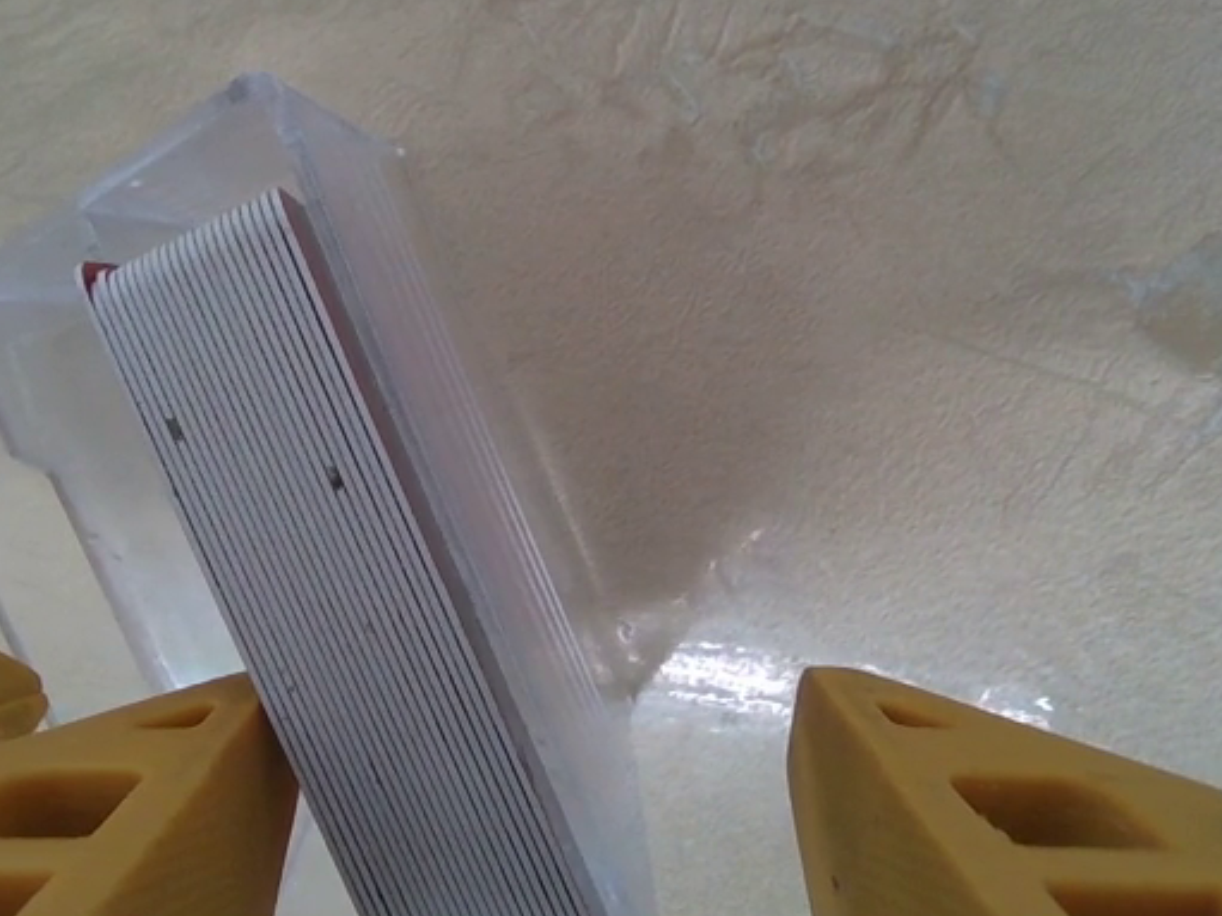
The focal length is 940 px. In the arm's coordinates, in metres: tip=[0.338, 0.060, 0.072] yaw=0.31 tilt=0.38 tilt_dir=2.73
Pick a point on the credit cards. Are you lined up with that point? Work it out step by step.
Credit cards: pixel (355, 594)
Where the gripper would land: (546, 711)
Offset right in the picture ≈ -0.012 m
Offset up in the picture ≈ 0.019 m
Picture right, in the arm's axes = (cos(yaw), sin(yaw)) = (cos(0.31), sin(0.31)) = (0.952, 0.305)
Picture up, in the arm's axes = (-sin(yaw), cos(yaw)) = (-0.305, 0.952)
Move = offset right · picture right + offset up · picture up = -0.012 · (0.952, 0.305) + 0.019 · (-0.305, 0.952) = (-0.017, 0.014) m
Goal = tip + move = (0.338, 0.060) + (-0.017, 0.014) = (0.321, 0.074) m
Length of the move = √((-0.017)² + 0.014²) = 0.022 m
Lined up (within 0.02 m)? 0.022 ≥ 0.02, so no
